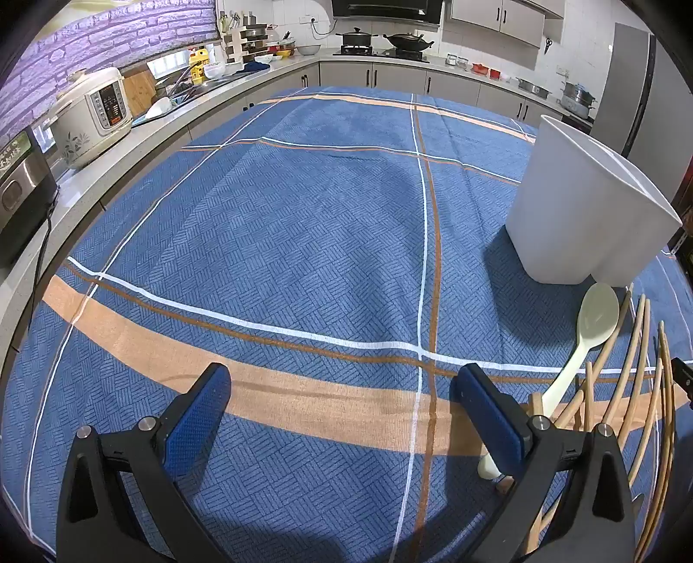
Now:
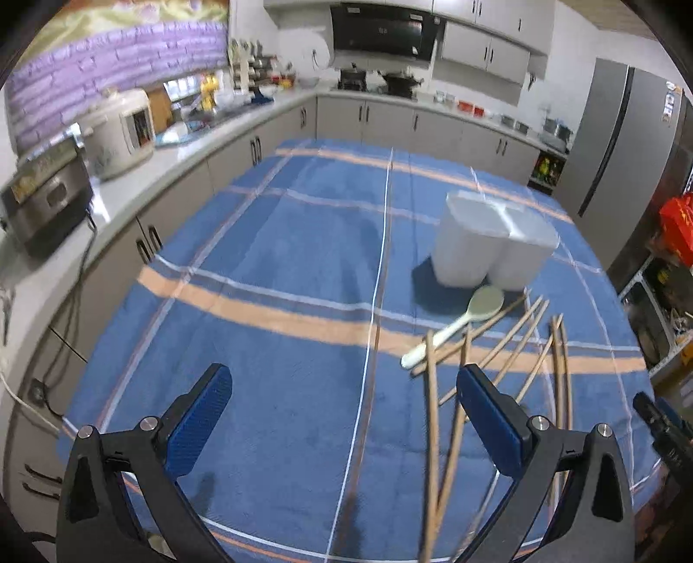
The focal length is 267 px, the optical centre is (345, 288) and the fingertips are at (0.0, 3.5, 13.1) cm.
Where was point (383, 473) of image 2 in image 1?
out of view
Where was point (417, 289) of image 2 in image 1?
[497, 291]
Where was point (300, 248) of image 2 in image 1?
[270, 217]
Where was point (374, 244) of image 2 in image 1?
[410, 204]
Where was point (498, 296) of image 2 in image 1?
[613, 300]
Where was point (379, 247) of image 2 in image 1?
[418, 208]
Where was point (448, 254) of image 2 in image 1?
[549, 218]
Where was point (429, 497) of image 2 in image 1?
out of view
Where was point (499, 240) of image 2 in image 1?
[629, 194]
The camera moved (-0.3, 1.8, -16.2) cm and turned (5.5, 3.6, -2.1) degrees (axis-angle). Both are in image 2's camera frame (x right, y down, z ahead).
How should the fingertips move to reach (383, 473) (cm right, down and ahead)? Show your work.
Match in image 1: out of view, so can't triangulate
Estimated depth ≈ 17.1 cm
Right of the camera ≈ 3.0 cm
Down from the camera ≈ 14.5 cm
From the fingertips = (right, down, depth) − fingertips = (3.0, 14.5, 17.1) − (0.0, 3.5, 13.1) = (3.0, 11.0, 4.0) cm
Between the fingers? no
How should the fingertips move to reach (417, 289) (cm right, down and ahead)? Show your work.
Match in image 1: (497, 291)
Lens distortion: too large to triangulate
Estimated depth ≈ 30.2 cm
Right of the camera ≈ 8.4 cm
Down from the camera ≈ 0.0 cm
From the fingertips = (right, down, depth) − fingertips = (8.4, 0.0, 30.2) − (0.0, 3.5, 13.1) = (8.4, -3.5, 17.1) cm
Between the fingers? no
